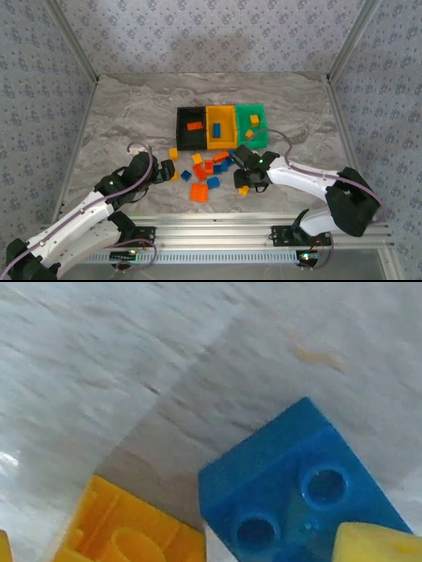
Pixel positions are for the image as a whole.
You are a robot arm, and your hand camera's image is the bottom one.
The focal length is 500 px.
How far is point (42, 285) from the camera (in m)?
0.109
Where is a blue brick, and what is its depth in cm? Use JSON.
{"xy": [300, 522], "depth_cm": 9.8}
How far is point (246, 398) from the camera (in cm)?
11.3
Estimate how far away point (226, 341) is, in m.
0.110
